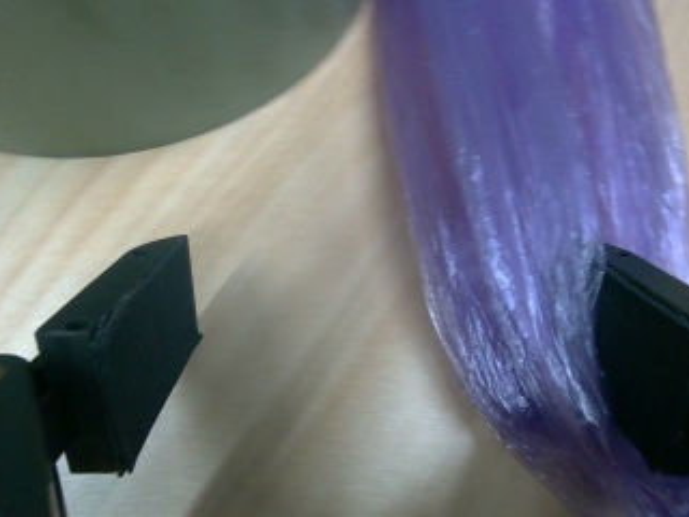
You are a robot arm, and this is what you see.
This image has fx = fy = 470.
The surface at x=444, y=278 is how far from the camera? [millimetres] 90 mm
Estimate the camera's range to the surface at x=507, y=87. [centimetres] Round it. 10 cm
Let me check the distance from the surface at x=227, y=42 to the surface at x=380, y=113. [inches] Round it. 2 in
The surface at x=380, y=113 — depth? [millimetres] 128 mm
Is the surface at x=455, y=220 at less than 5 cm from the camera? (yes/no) no
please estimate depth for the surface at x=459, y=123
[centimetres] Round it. 10 cm
